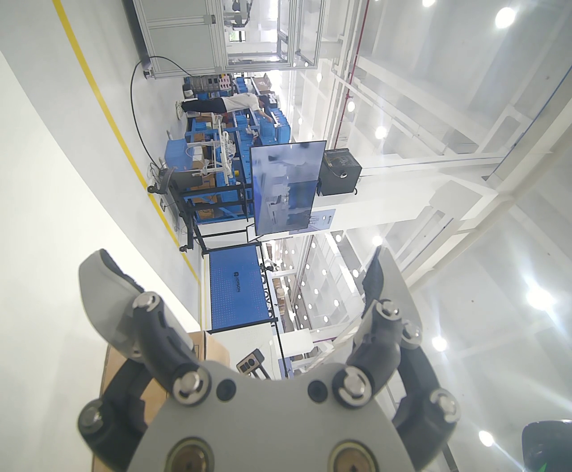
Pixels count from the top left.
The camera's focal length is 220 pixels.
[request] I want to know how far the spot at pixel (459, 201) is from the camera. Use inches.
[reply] Around 153.2 inches.
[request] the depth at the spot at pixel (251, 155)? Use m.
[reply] 2.128 meters or so.
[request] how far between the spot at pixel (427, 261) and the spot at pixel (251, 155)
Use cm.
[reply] ~492.7 centimeters
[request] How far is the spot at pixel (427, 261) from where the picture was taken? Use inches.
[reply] Roughly 193.5 inches.
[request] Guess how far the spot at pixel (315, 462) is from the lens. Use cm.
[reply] Roughly 4.7 centimeters from the viewpoint.
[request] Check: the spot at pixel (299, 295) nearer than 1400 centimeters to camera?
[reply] Yes.
